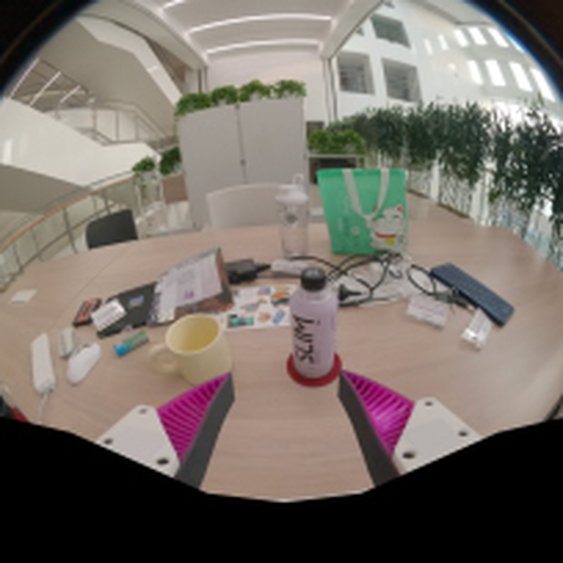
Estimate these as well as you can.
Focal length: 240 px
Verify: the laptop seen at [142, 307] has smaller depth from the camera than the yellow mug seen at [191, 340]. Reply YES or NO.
NO

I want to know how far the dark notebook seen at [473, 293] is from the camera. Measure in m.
~0.467 meters

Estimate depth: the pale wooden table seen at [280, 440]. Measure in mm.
~269 millimeters

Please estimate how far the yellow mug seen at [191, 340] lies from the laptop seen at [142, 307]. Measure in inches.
~9.7 inches

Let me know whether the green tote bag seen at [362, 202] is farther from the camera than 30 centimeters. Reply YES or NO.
YES

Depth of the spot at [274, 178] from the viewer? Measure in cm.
~283.6 centimeters

